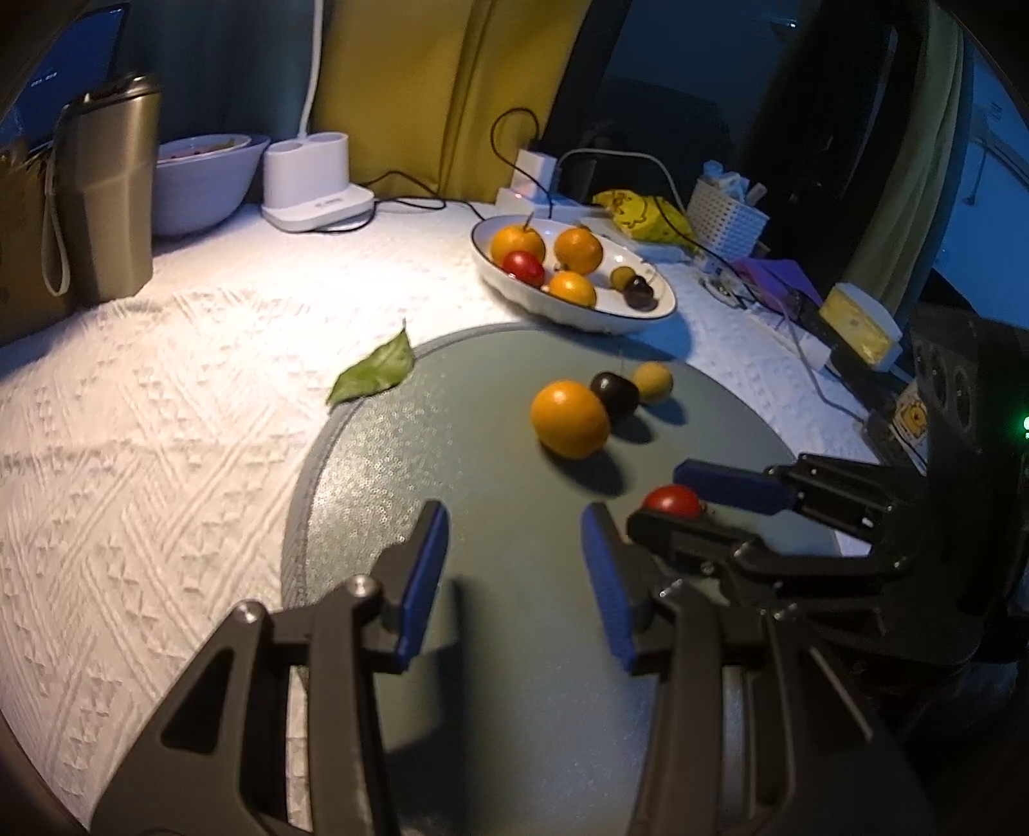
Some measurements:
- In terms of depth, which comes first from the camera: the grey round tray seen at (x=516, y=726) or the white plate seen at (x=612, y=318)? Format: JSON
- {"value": "grey round tray"}
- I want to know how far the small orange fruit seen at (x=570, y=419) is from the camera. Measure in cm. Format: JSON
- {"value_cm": 16.8}
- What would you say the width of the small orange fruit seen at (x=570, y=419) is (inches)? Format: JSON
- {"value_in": 1.3}
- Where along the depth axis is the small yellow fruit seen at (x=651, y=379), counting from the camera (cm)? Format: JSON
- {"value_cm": 21.7}
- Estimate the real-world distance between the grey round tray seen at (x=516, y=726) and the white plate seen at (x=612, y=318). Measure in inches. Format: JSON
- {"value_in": 9.0}
